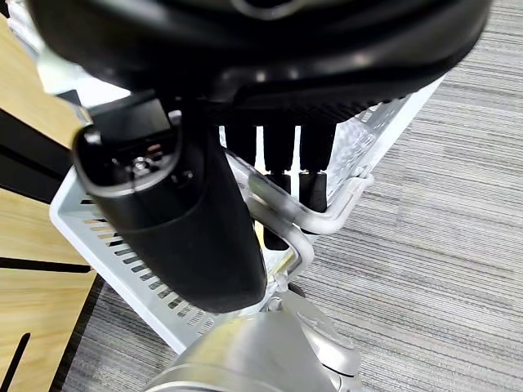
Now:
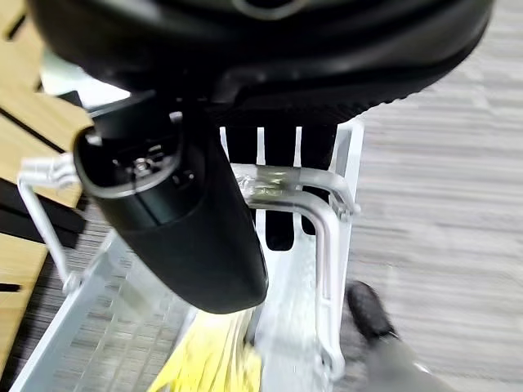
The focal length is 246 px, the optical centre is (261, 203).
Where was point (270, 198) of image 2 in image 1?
moved
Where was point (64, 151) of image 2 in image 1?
hidden
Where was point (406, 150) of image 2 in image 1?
[520, 172]
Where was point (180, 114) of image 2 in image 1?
on the gripper
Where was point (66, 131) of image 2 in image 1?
hidden
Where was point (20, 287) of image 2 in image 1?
[87, 269]
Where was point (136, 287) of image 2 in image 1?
hidden
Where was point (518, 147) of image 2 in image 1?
out of view
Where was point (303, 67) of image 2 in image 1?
on the gripper
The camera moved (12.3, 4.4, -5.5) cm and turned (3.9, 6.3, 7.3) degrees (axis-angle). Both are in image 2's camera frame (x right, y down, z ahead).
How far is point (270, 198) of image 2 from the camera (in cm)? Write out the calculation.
Same point in image 1: it moved, so can't triangulate
Depth by eye ≈ 9.8 cm
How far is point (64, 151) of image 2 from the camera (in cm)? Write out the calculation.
Same point in image 1: hidden, so can't triangulate
Depth by eye ≈ 59.3 cm
